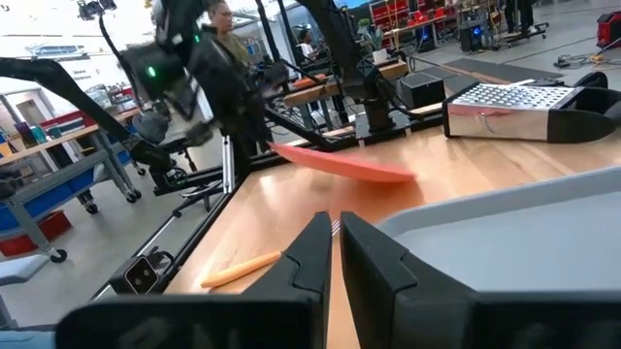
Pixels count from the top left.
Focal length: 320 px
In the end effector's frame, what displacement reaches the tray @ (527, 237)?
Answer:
right by 21.5 cm; down by 12.0 cm; forward by 18.4 cm
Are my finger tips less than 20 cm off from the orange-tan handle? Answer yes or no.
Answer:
no
